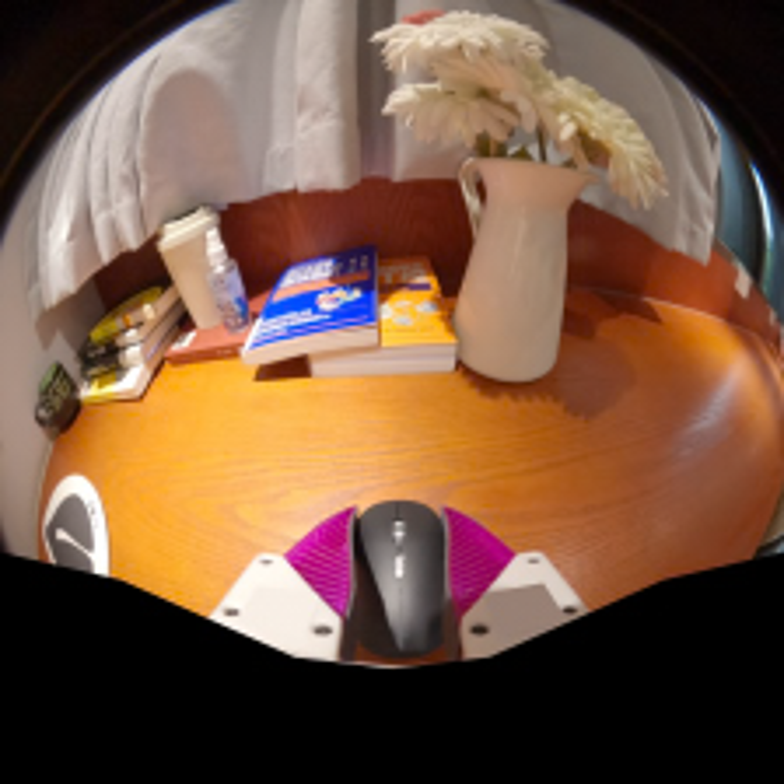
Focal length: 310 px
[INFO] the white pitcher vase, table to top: 8.3 inches
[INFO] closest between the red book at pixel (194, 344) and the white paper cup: the white paper cup
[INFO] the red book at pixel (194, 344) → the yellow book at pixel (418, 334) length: 11.6 inches
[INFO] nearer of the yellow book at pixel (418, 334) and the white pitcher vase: the white pitcher vase
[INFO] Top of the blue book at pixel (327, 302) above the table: 2.5 inches
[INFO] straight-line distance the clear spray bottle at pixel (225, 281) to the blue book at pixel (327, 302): 5.0 inches
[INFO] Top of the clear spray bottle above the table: 6.1 inches
